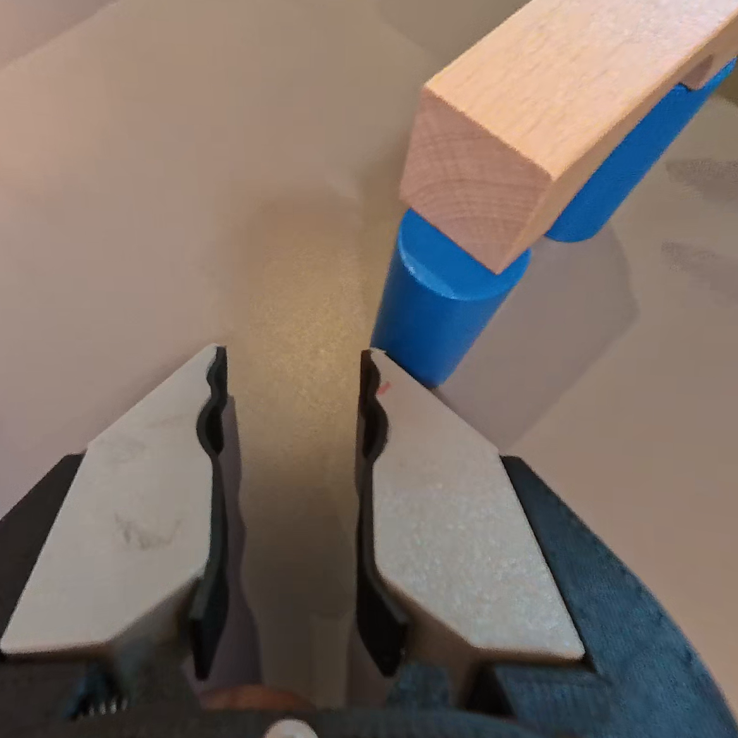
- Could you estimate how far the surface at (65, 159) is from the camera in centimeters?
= 19
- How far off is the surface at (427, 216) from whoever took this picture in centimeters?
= 12
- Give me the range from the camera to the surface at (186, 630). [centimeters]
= 7
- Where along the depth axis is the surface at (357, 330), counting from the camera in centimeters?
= 18
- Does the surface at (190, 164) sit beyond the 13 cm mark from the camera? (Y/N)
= Y
